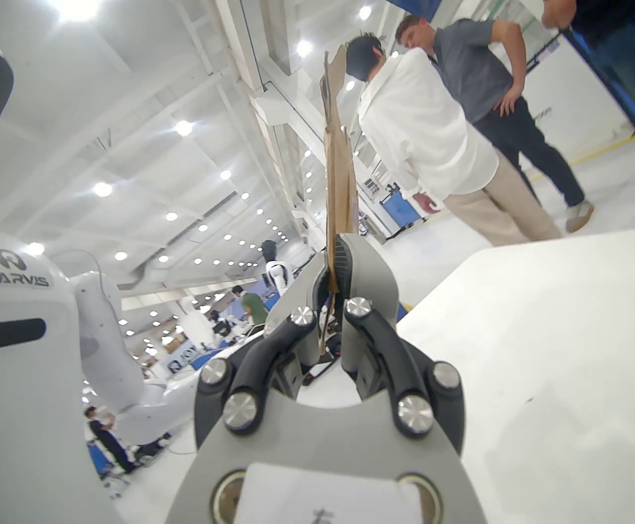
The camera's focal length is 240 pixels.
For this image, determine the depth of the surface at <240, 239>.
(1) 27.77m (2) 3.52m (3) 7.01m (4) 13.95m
(3) 7.01m

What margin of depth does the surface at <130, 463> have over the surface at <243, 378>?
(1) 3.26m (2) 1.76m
(1) 3.26m

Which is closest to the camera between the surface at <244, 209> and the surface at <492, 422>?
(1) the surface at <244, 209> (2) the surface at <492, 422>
(2) the surface at <492, 422>

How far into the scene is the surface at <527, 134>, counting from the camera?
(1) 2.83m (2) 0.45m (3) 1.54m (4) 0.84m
(3) 1.54m

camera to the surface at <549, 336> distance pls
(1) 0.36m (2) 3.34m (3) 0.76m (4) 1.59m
(1) 0.36m

